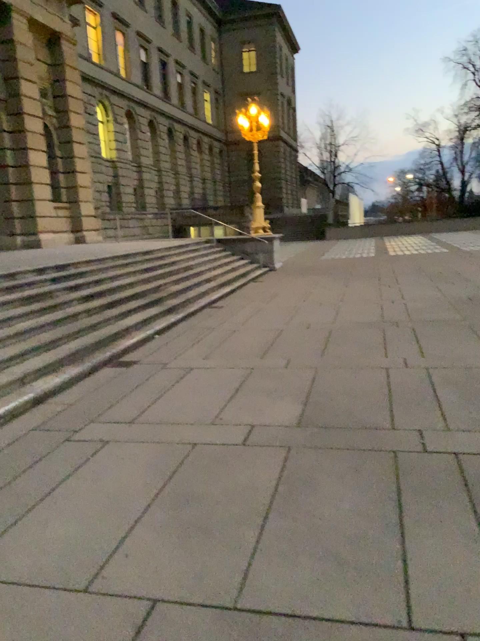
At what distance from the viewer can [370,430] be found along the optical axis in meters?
4.12

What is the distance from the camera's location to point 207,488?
341 cm

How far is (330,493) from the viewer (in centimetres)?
325

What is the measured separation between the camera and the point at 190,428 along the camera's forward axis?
4441 millimetres

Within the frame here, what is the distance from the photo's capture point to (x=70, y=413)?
4.90m

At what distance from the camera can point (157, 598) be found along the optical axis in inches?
95.6

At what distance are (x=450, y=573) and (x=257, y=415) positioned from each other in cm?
234

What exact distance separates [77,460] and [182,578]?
5.57ft

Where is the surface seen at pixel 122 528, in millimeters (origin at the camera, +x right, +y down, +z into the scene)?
(-661, 1218, 3018)

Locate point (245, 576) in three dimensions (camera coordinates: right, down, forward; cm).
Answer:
(3, 125, 254)

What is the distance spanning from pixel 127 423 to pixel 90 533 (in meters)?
1.65

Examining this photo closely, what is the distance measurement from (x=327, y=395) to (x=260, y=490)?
6.00 ft

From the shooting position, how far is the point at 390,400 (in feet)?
15.5

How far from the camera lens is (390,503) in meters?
3.09

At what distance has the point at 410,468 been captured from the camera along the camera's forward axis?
11.5 feet

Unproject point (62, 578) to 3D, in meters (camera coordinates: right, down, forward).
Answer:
(-0.86, 1.30, 2.61)
